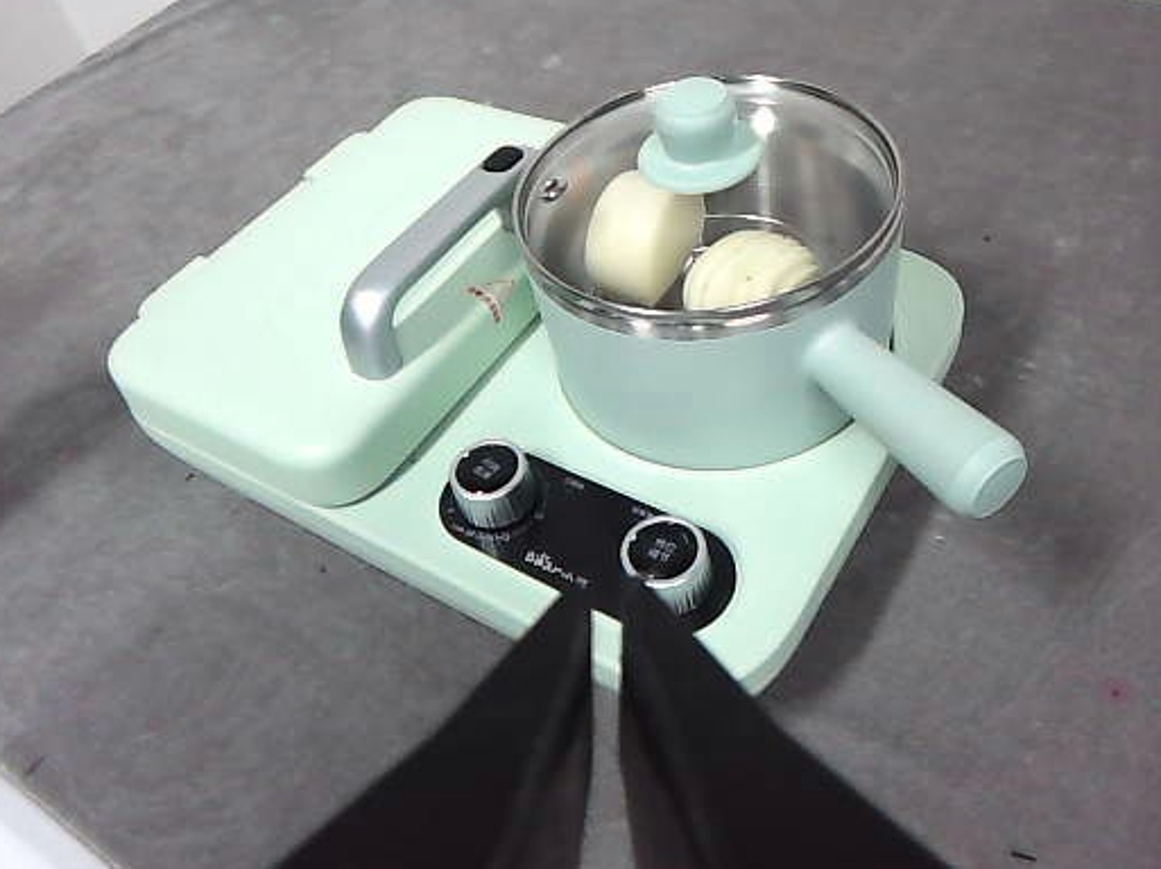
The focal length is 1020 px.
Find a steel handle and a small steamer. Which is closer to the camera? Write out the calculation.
Steel handle: at (415, 263), depth: about 44.4 cm
Small steamer: at (720, 315), depth: about 36.4 cm
Comparison: 36.4 < 44.4
Closer: small steamer
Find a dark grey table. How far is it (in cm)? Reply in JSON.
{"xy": [1128, 691], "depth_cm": 38.8}
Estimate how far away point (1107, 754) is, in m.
0.37
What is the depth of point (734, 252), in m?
0.41
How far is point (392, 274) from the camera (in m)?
0.44
